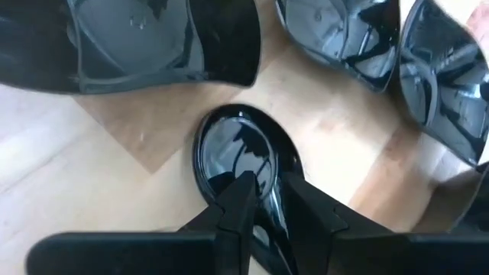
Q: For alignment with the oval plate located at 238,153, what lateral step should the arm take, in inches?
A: Left: 0.5 in
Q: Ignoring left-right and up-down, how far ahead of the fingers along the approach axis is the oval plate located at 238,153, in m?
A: 0.011 m
